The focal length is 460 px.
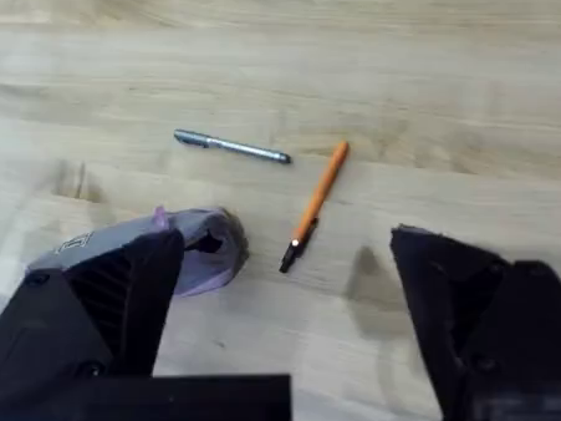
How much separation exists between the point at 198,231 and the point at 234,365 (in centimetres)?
14.9

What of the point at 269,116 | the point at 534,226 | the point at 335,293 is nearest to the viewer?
the point at 534,226

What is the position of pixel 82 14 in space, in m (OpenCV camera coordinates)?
(-0.264, -0.262, 0.607)

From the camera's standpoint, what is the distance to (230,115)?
20.08 inches

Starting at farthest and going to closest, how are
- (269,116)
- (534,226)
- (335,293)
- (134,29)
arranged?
(134,29) > (269,116) > (335,293) > (534,226)

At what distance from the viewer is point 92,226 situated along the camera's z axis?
552 millimetres

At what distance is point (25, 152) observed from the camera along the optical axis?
0.606 metres

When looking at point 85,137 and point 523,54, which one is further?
point 85,137

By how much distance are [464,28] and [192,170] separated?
0.317m

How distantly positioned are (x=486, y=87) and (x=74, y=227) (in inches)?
19.17

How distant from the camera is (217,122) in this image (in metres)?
0.514

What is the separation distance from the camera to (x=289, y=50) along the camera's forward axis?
1.629 ft

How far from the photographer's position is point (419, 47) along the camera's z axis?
449mm

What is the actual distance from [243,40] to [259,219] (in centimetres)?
20.8

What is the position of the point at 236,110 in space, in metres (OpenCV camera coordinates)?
(-0.049, -0.112, 0.508)

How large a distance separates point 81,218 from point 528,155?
0.493 metres

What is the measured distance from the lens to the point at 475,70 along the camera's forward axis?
42.8 cm

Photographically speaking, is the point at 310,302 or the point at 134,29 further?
the point at 134,29

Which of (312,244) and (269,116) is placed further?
(269,116)

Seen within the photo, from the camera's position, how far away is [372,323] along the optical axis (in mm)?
428

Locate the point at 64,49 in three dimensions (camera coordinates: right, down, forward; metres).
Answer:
(-0.290, -0.216, 0.609)

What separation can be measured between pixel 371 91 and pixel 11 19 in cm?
53.7

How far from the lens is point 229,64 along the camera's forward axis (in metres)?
0.519
